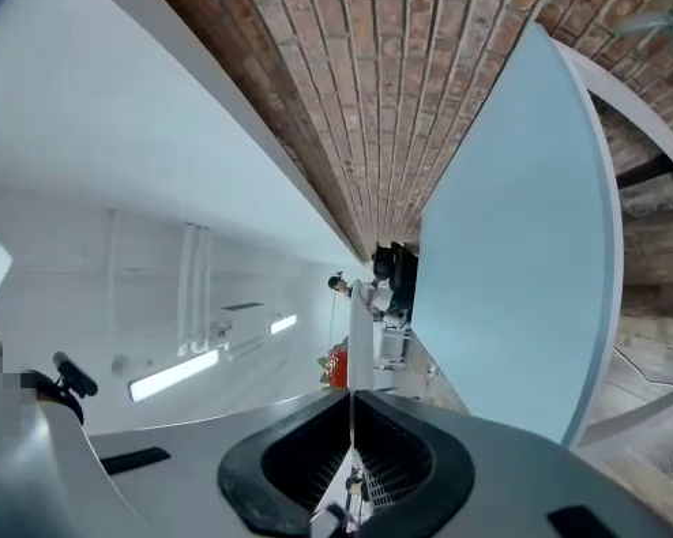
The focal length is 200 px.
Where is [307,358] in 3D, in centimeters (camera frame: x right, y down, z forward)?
(-82.0, 241.8, 523.3)

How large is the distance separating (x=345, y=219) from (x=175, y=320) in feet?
7.229

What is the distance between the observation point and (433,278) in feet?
2.906

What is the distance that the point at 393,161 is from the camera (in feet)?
2.727

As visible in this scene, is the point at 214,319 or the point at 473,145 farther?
the point at 214,319

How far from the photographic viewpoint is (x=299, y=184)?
0.962 metres

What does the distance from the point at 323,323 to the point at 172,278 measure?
12.599 ft

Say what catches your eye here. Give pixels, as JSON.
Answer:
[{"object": "red berries", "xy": [331, 365]}]

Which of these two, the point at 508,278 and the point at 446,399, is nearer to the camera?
the point at 508,278

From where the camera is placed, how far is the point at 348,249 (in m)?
2.697

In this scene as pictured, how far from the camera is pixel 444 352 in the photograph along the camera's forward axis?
0.612 metres

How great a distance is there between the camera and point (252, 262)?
3.374 meters

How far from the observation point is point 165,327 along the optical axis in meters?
1.896

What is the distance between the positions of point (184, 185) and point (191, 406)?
3048 mm

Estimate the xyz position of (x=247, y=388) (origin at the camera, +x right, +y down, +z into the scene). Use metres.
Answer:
(-1.871, 2.407, 3.655)

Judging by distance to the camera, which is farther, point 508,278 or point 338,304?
point 338,304

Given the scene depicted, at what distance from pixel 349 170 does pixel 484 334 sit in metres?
0.912

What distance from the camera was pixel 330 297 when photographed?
5.282 m
